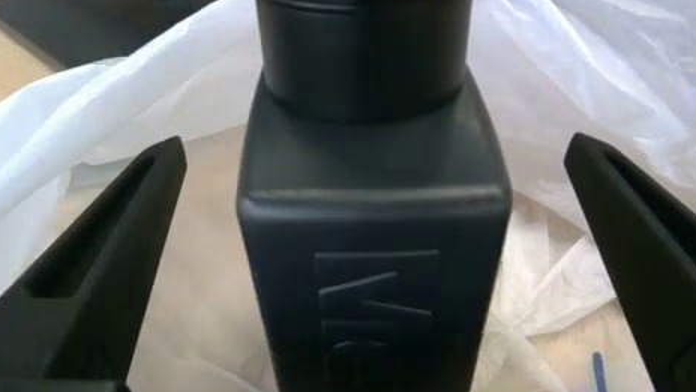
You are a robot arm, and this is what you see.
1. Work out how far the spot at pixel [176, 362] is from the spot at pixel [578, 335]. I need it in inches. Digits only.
4.7
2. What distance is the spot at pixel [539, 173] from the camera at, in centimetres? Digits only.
16.6
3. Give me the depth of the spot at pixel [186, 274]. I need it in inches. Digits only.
6.5
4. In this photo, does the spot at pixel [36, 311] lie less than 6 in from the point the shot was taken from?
yes
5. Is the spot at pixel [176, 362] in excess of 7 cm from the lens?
yes
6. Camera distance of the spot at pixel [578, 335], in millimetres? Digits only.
148
